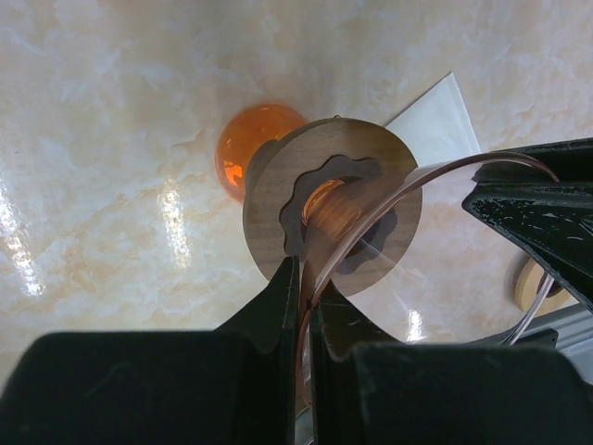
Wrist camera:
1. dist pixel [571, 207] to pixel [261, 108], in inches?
Looks like 9.0 inches.
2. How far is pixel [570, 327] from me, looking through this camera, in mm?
Close to 582 millimeters.
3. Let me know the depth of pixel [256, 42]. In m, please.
Pixel [256, 42] sits about 0.273 meters away.
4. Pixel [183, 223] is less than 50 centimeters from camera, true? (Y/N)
Y
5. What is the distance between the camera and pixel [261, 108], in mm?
Close to 290 millimeters.
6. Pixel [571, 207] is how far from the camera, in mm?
Pixel [571, 207] sits about 115 millimeters away.
